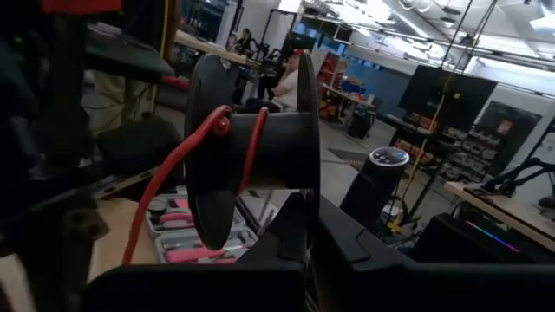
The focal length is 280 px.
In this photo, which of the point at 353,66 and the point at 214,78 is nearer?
the point at 214,78

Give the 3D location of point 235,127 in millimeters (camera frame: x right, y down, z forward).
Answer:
(-18, -12, 113)

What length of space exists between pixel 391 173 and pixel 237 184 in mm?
876

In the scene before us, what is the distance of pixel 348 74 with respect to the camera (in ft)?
17.669

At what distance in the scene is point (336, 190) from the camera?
10.302 feet

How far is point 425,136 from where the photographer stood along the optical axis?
231.1 centimetres

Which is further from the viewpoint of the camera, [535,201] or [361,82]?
[361,82]

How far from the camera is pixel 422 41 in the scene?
485.8cm

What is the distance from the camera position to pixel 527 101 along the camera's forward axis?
4111mm

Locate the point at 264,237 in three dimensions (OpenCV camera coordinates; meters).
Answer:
(-0.004, 0.020, 0.069)

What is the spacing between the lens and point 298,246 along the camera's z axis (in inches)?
2.54

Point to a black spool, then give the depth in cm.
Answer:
(252, 156), 11.1 cm

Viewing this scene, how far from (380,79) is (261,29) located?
2.347m

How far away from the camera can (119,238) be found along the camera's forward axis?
19.34 inches

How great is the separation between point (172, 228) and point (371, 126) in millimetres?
5307

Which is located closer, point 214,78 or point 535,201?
point 214,78

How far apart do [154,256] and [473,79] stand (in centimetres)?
243.1

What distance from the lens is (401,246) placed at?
2.267 m
